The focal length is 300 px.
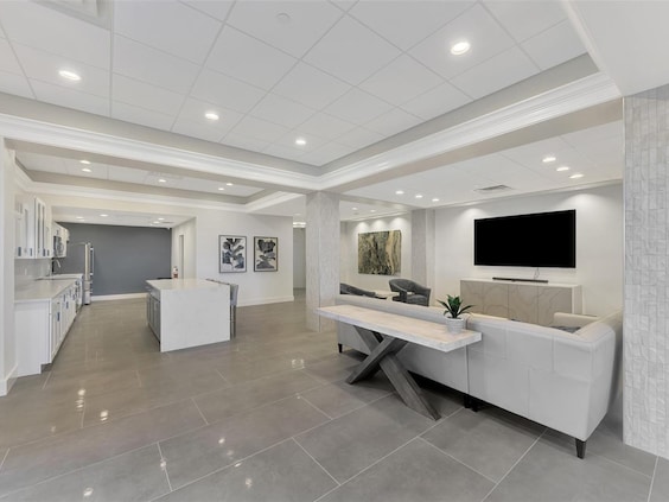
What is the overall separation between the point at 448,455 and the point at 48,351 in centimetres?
438

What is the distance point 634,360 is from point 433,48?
267 centimetres

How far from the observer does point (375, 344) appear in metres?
3.17

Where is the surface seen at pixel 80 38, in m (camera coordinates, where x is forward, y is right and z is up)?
(2.14, -1.78, 1.49)

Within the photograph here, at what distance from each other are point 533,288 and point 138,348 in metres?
7.13

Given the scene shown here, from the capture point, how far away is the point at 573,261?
5.82 meters

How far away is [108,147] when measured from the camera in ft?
11.3

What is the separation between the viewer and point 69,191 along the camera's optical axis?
601 centimetres

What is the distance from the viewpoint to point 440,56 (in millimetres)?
2280

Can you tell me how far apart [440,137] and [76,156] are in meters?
4.15

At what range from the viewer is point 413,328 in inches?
100

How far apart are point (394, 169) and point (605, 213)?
4492 millimetres

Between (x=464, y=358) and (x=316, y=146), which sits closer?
(x=464, y=358)

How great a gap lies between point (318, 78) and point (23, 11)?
1.94 meters

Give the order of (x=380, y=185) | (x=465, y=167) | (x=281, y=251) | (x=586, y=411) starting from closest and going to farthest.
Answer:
(x=586, y=411) < (x=465, y=167) < (x=380, y=185) < (x=281, y=251)

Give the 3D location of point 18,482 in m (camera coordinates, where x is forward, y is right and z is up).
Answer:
(1.83, -1.88, -1.38)

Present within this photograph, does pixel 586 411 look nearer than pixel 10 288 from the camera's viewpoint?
Yes

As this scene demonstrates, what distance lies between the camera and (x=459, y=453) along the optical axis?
6.62ft

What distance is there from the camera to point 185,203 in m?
7.40

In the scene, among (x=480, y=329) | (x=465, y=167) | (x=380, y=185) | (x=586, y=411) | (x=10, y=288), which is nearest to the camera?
(x=586, y=411)

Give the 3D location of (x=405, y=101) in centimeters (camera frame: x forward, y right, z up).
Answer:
(297, 71, 149)

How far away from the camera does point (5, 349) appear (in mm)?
3014

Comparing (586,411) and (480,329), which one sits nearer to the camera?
(586,411)
